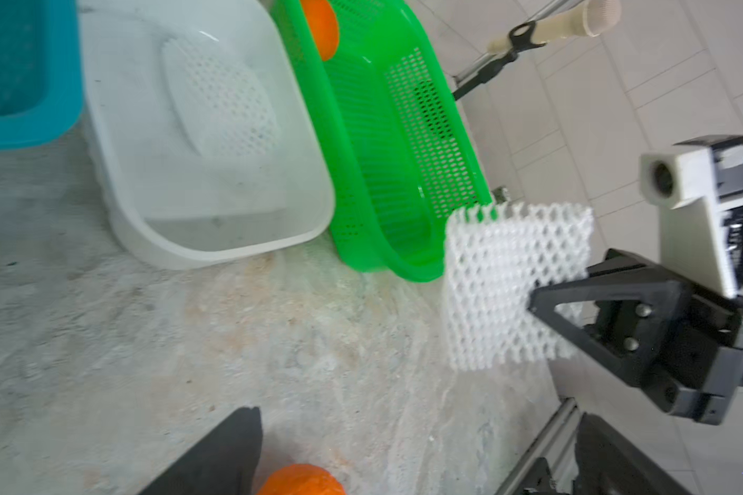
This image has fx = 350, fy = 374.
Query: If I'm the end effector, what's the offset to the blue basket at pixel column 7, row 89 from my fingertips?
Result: 205 mm left / 63 mm up / 121 mm forward
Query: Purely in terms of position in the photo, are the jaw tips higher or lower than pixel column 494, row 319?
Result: lower
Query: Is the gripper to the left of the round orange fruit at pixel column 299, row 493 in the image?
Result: nope
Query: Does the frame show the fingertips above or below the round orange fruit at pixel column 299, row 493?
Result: above
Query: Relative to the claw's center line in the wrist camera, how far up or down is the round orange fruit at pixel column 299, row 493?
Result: 163 mm down
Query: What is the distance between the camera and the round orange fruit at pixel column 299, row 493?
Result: about 228 mm
